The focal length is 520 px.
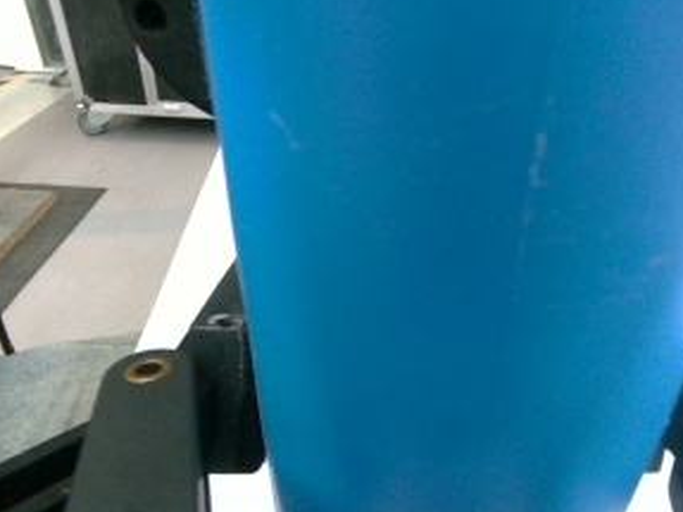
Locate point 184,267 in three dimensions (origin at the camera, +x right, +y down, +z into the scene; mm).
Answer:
(-87, 7, 293)

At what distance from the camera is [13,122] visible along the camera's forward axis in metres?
1.87

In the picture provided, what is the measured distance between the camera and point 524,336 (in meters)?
0.05

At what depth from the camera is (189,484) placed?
0.05 meters

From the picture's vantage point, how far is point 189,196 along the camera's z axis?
150.5 centimetres

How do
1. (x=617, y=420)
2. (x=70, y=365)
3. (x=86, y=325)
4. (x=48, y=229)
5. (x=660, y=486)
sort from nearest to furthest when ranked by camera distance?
(x=617, y=420), (x=660, y=486), (x=70, y=365), (x=86, y=325), (x=48, y=229)

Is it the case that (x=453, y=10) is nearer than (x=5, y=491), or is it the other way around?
(x=453, y=10)

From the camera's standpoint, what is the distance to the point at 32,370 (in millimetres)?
346

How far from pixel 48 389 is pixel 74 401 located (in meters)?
0.02

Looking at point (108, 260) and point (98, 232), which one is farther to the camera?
point (98, 232)

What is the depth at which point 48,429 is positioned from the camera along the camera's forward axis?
318 mm

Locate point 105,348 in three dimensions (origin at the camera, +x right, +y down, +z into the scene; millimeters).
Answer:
(-165, 65, 370)

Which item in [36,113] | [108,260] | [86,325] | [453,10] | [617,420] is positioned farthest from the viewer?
[36,113]

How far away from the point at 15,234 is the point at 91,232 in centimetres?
16.8

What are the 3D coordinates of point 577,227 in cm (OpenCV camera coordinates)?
(1.9, -0.2, 4.1)

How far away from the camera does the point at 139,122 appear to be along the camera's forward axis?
75.30 inches

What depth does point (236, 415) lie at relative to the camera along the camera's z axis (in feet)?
0.25

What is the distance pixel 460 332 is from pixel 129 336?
0.39 meters

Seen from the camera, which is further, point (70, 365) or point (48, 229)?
point (48, 229)

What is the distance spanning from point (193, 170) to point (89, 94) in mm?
483

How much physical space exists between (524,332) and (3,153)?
1981mm

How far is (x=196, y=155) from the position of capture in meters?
1.72
